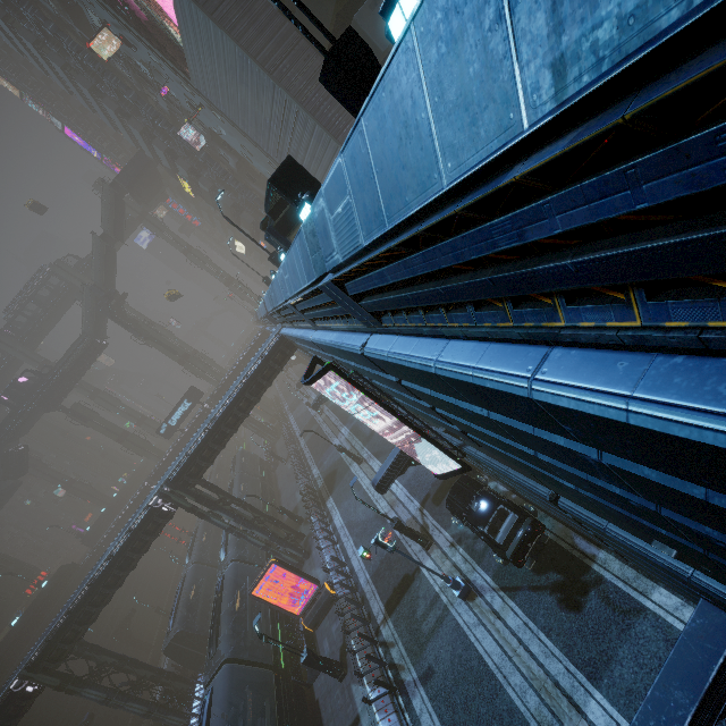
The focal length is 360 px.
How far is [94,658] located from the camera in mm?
25609

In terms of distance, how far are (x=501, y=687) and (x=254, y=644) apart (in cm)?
1635

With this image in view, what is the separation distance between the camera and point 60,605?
41.5 meters

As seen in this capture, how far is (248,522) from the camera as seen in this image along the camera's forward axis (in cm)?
2602

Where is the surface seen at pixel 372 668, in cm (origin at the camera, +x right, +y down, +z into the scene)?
(44, 1382, 1641)

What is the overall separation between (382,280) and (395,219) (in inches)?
47.0

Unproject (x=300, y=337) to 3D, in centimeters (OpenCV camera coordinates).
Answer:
(-264, -107, 1522)

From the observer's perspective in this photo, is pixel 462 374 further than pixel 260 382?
No

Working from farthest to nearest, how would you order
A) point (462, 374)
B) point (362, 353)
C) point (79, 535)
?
1. point (79, 535)
2. point (362, 353)
3. point (462, 374)

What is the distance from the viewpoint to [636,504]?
3566 mm

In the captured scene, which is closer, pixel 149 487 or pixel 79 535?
pixel 149 487

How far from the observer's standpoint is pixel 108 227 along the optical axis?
50312 millimetres

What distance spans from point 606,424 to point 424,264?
176cm

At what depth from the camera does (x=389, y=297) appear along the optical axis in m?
4.35

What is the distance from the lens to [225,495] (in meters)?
27.8

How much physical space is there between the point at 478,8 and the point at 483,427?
15.4 feet

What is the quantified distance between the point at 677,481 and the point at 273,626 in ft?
85.5

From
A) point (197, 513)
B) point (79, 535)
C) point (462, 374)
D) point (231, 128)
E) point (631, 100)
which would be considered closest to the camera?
point (631, 100)

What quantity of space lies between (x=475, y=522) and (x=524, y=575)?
2.52 m

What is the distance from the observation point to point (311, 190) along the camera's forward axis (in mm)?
11516

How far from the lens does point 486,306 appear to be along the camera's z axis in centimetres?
319

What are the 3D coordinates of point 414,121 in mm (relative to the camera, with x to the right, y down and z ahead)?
(319, -1488, 2240)

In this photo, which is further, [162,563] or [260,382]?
[162,563]
